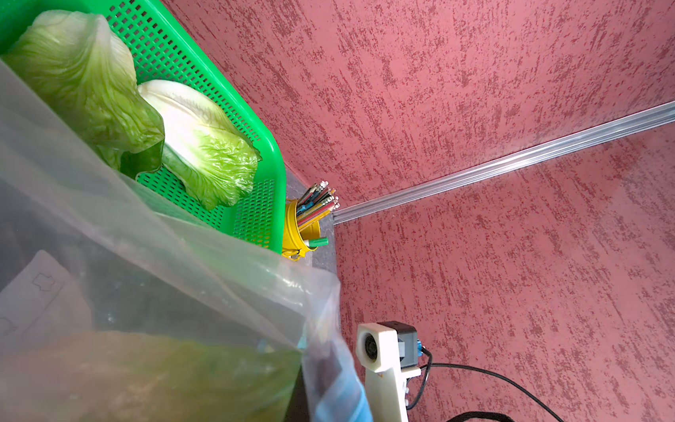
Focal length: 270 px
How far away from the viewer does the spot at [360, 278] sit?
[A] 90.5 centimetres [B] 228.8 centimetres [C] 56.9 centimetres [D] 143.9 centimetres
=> A
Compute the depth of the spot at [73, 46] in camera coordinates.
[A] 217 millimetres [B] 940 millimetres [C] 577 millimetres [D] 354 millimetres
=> A
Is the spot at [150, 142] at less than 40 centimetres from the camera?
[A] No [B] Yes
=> B
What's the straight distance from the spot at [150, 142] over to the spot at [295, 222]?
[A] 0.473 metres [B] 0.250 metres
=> B
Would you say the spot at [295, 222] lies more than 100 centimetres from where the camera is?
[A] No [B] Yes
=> A
